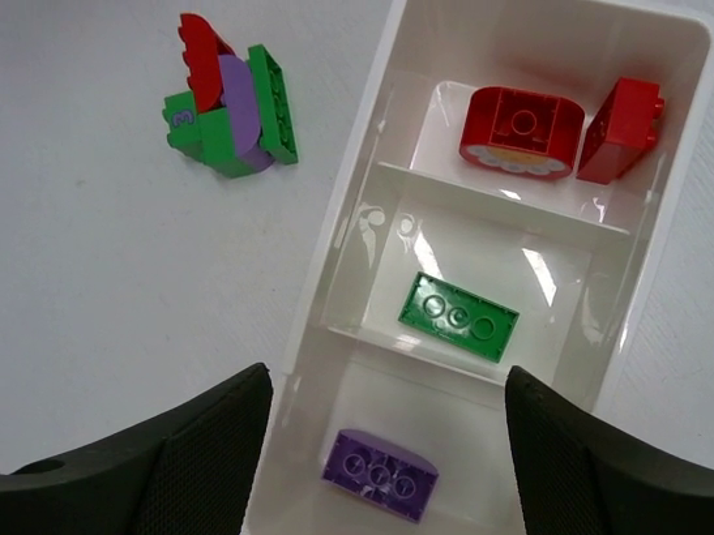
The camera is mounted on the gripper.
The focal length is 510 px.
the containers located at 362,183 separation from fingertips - 126 millimeters
